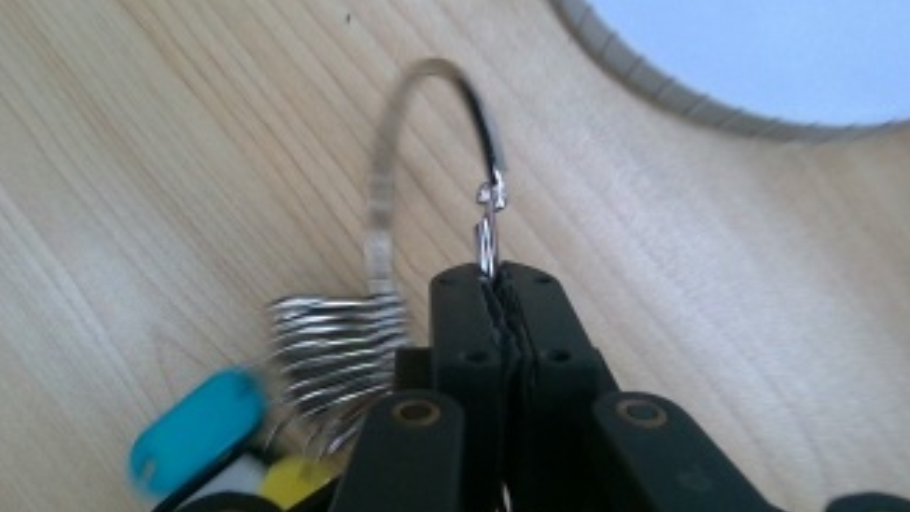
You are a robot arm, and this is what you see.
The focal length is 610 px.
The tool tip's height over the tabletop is 7 centimetres.
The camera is 18 centimetres above the tabletop.
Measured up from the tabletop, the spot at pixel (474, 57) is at 0 centimetres.
